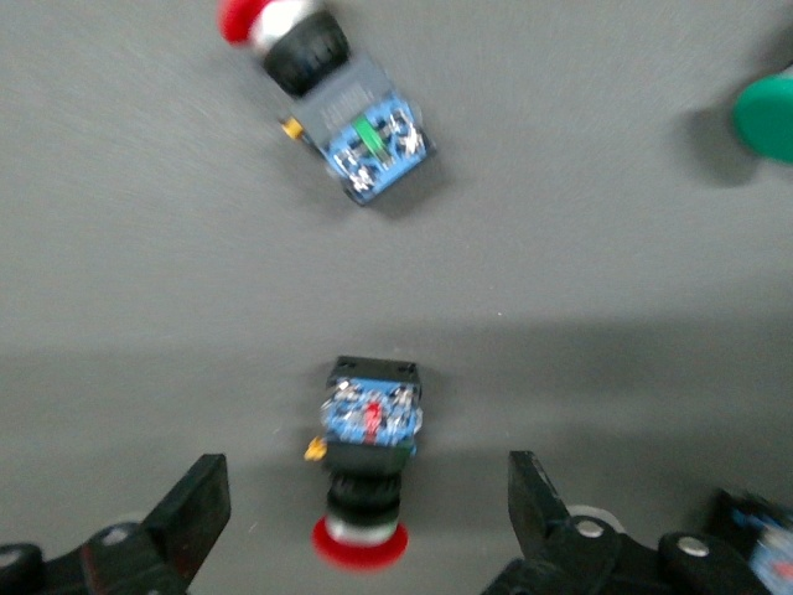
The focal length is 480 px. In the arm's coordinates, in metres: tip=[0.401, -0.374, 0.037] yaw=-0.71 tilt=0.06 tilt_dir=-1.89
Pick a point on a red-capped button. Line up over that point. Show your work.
Red-capped button: at (362, 477)
Spot straight below the gripper: (371, 462)
Error right in the image ≈ -0.004 m
Error up in the image ≈ -0.007 m
Image right, in the arm's axes = (cos(yaw), sin(yaw)) = (cos(-0.71), sin(-0.71)) = (0.758, -0.652)
Image up, in the arm's axes = (-sin(yaw), cos(yaw)) = (0.652, 0.758)
Move = error right · image right + error up · image up = -0.004 · (0.758, -0.652) + (-0.007) · (0.652, 0.758) = (-0.008, -0.003) m
Goal = tip + move = (0.401, -0.374) + (-0.008, -0.003) = (0.393, -0.377) m
Length of the move = √((-0.008)² + (-0.003)²) = 0.009 m
Already lined up (within 0.02 m)? 0.009 < 0.02, so yes
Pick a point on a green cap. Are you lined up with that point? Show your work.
Green cap: at (768, 112)
Spot straight below the gripper: (371, 462)
Error right in the image ≈ 0.144 m
Error up in the image ≈ 0.125 m
Image right, in the arm's axes = (cos(yaw), sin(yaw)) = (cos(-0.71), sin(-0.71)) = (0.758, -0.652)
Image up, in the arm's axes = (-sin(yaw), cos(yaw)) = (0.652, 0.758)
Move = error right · image right + error up · image up = 0.144 · (0.758, -0.652) + 0.125 · (0.652, 0.758) = (0.191, 0.001) m
Goal = tip + move = (0.401, -0.374) + (0.191, 0.001) = (0.592, -0.373) m
Length of the move = √(0.191² + 0.001²) = 0.191 m
Lined up (within 0.02 m)? 0.191 ≥ 0.02, so no
